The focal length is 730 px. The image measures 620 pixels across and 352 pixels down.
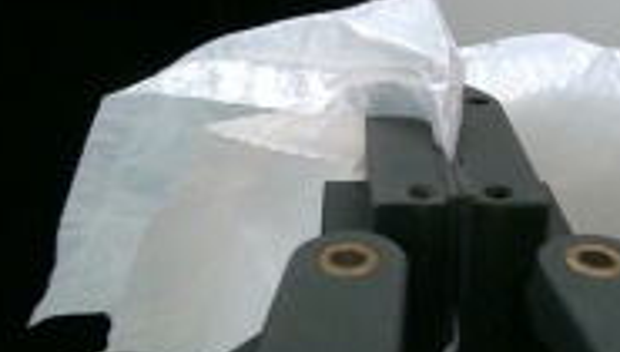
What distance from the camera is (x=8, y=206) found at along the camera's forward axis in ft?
4.596

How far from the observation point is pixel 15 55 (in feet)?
4.493

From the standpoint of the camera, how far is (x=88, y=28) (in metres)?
1.484

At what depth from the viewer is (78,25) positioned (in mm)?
1465
